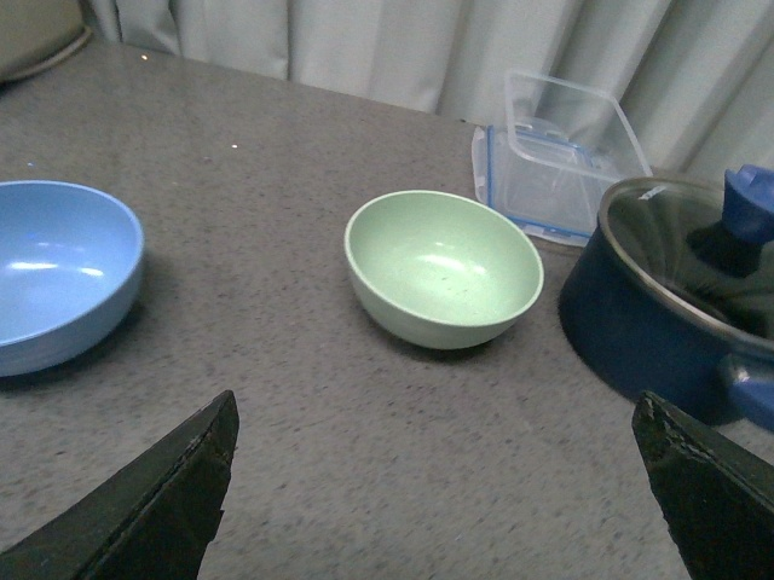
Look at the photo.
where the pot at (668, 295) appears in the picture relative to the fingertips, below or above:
Above
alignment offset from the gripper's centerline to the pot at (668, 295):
Right 0.155 meters, then down 0.070 meters
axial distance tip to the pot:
0.167 meters
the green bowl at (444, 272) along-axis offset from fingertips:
0.269 meters
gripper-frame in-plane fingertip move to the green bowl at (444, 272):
Right 0.036 meters, then down 0.108 meters
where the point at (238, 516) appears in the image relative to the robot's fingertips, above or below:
Below
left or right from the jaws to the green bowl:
Right
